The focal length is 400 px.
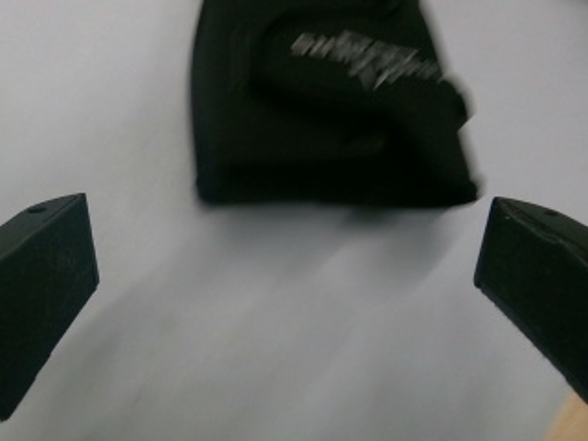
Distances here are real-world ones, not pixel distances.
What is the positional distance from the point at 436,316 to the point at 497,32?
0.472ft

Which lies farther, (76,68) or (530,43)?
(530,43)

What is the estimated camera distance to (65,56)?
14.5 centimetres

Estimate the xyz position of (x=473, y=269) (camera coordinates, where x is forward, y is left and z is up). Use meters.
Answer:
(0.136, -0.059, -0.016)

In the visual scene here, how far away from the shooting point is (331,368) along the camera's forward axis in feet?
0.375

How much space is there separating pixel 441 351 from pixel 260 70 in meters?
0.100

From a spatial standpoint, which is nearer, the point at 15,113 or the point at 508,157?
the point at 15,113

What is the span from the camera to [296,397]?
0.109 metres

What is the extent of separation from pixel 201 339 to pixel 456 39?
170 millimetres

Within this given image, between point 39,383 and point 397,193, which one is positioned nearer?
point 39,383

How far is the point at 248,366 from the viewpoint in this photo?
0.110m

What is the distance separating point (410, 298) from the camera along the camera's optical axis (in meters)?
0.128

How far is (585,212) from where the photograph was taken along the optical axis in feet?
0.505

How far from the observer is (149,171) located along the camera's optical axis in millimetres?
131

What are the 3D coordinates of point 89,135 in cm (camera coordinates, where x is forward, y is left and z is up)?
(13.3, 7.1, 3.0)

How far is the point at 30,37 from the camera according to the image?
0.147 m

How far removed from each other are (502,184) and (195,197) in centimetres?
11.3
